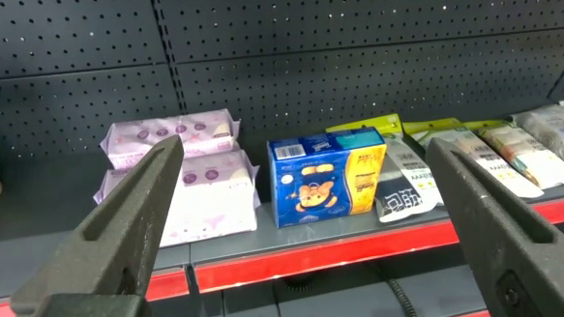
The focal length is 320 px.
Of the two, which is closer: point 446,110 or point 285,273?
point 285,273

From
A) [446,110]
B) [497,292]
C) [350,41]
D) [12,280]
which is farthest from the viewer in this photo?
[446,110]

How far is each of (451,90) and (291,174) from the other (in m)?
0.476

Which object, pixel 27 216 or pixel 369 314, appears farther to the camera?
pixel 369 314

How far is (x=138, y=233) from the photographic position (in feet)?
0.292

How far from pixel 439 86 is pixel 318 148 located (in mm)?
407

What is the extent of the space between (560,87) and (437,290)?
0.587m

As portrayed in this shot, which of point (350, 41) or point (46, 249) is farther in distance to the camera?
point (350, 41)

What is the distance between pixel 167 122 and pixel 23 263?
1.014 ft

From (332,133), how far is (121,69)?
38.3 cm

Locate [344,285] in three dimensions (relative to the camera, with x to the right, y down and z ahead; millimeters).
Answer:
(168, 342, 832)

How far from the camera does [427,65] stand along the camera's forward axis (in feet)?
2.108

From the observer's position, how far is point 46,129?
0.588m

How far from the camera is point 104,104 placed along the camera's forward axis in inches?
22.77

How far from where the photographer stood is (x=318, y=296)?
2.666ft

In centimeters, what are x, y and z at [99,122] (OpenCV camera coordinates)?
(-34.9, -6.9, 59.7)

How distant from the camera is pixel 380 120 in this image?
2.137 feet

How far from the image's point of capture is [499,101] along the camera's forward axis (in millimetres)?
734

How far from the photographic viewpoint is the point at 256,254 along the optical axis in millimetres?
477

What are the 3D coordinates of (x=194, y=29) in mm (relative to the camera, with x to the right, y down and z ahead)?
(-146, -216, 527)

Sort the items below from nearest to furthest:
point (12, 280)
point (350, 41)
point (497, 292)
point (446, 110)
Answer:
point (497, 292) < point (12, 280) < point (350, 41) < point (446, 110)

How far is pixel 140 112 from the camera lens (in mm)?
598

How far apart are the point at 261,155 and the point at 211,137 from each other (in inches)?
5.99
